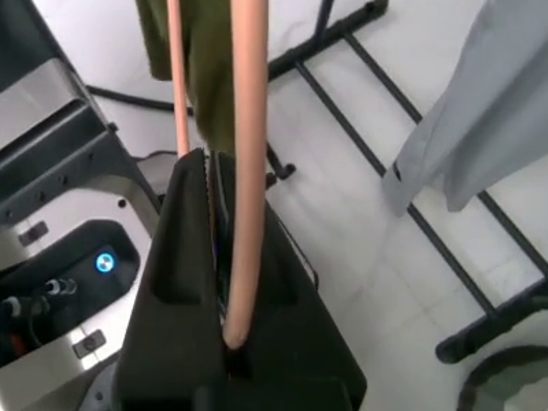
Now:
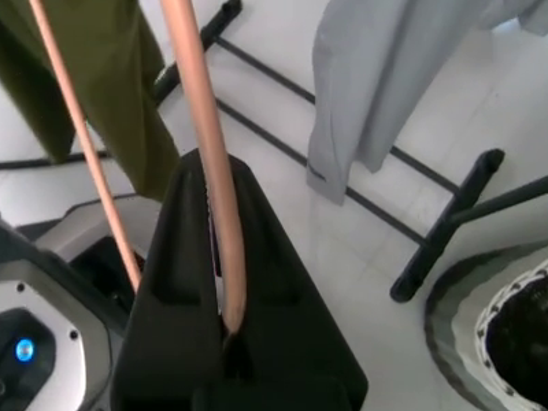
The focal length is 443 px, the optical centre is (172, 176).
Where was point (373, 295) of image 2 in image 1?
[418, 344]
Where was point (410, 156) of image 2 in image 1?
[507, 218]
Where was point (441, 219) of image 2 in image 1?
[521, 296]
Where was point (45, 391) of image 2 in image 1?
[115, 305]
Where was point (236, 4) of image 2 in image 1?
[381, 6]
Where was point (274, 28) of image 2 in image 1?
[413, 42]
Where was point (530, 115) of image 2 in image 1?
out of view
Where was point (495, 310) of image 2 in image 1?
out of view
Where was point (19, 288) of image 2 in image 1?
[121, 203]
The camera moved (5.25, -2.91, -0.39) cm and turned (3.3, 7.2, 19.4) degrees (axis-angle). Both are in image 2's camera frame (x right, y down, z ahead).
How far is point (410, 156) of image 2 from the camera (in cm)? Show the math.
Match in image 1: (507, 218)
Lens distortion: too large to triangulate
Estimated depth ≈ 102.6 cm
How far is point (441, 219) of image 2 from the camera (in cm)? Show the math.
Match in image 1: (521, 296)
Lens distortion: too large to triangulate
Estimated depth ≈ 97.3 cm
